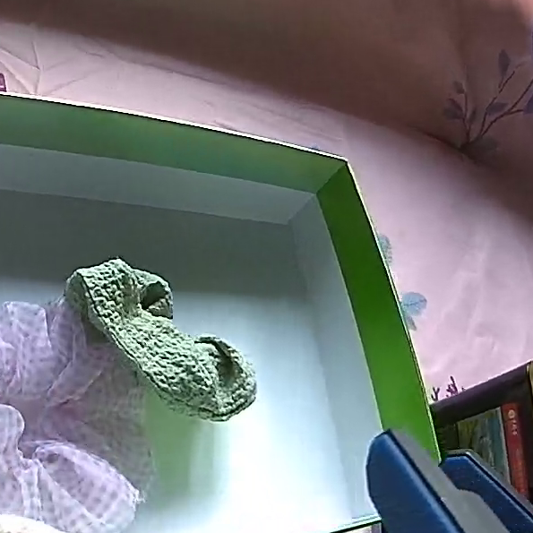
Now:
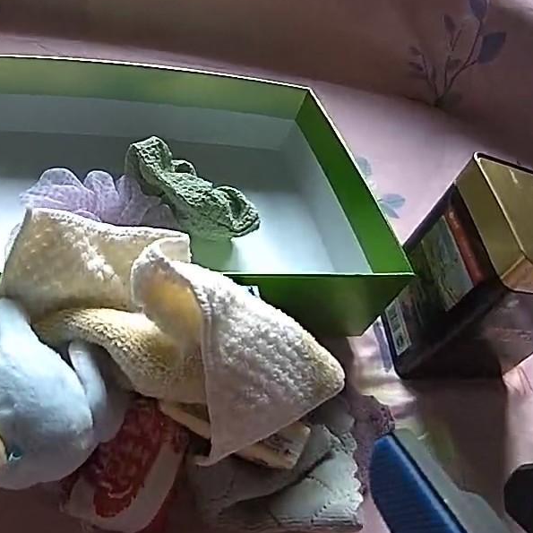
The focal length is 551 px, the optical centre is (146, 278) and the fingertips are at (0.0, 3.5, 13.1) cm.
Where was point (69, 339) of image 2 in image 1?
out of view
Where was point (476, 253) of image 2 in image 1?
[530, 480]
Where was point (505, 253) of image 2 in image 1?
out of view
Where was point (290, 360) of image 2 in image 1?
out of view
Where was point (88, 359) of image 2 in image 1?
out of view
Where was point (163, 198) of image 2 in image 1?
[120, 358]
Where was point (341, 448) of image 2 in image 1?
out of view
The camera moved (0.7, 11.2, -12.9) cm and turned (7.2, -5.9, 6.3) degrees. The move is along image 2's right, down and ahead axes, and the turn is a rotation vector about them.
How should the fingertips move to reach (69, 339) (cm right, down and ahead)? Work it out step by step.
Match in image 1: out of view, so can't triangulate
Depth by eye ≈ 24.9 cm
Right of the camera = (x - centre x) · depth / focal length = (69 - 146) · 24.9 / 551 = -3.5 cm
Down from the camera = (y - centre y) · depth / focal length = (339 - 278) · 24.9 / 551 = 2.8 cm
From the fingertips = (right, down, depth) - fingertips = (-3.5, 2.8, 24.9) - (0.0, 3.5, 13.1) = (-3.5, -0.7, 11.8) cm
Between the fingers? no
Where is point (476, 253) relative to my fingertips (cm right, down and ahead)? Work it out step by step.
Match in image 1: (530, 480)
Lens distortion: too large to triangulate
Depth by eye ≈ 29.5 cm
Right of the camera ≈ 20.3 cm
Down from the camera ≈ -1.5 cm
From the fingertips = (right, down, depth) - fingertips = (20.3, -1.5, 29.5) - (0.0, 3.5, 13.1) = (20.3, -5.0, 16.4) cm
Between the fingers? no
